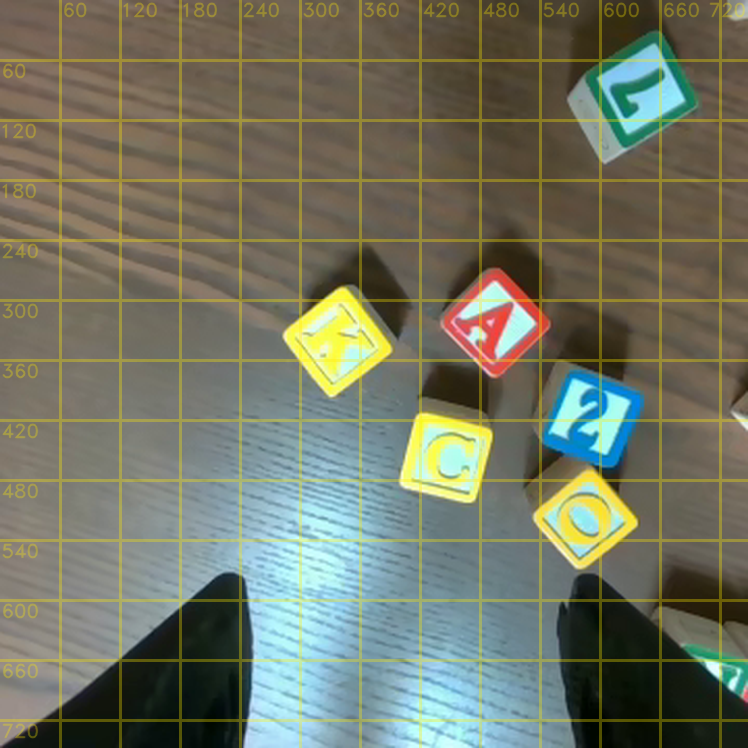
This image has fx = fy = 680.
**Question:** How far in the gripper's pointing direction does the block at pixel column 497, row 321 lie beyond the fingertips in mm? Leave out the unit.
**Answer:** 156

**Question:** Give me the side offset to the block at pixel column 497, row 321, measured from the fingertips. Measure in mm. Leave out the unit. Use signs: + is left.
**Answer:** -36

